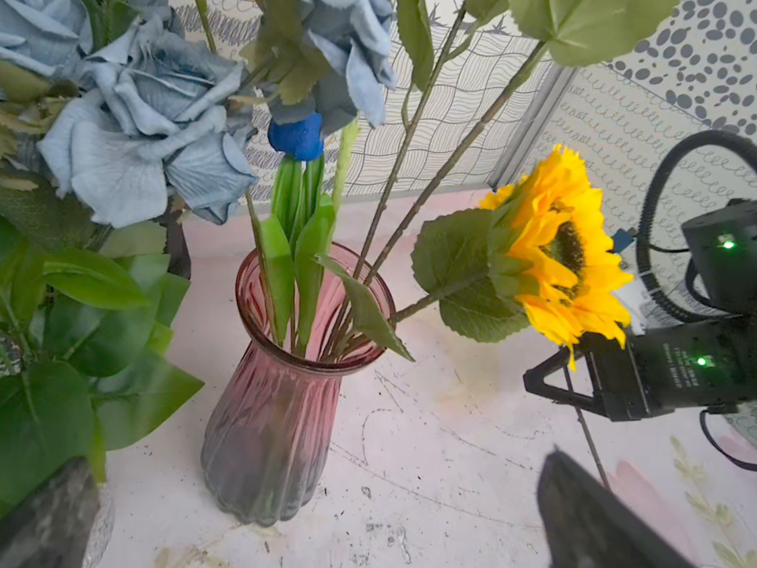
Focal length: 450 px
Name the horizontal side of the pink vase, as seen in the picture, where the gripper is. right
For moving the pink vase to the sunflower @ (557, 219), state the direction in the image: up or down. up
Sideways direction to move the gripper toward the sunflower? right
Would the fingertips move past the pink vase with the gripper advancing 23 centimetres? yep
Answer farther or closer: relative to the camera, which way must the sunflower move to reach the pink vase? farther
